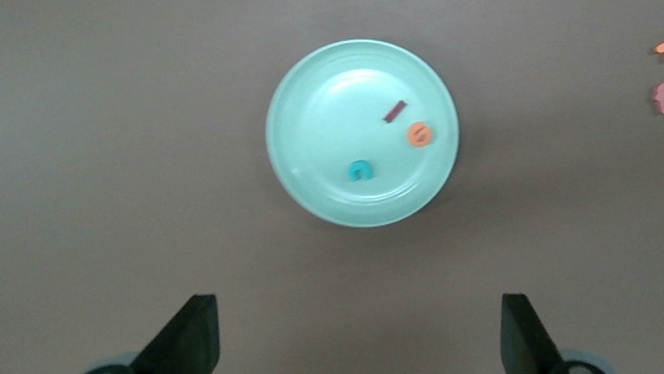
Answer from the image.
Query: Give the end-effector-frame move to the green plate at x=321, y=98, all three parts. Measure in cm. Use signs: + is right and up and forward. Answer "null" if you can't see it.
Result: (-6.5, 5.8, 35.4)
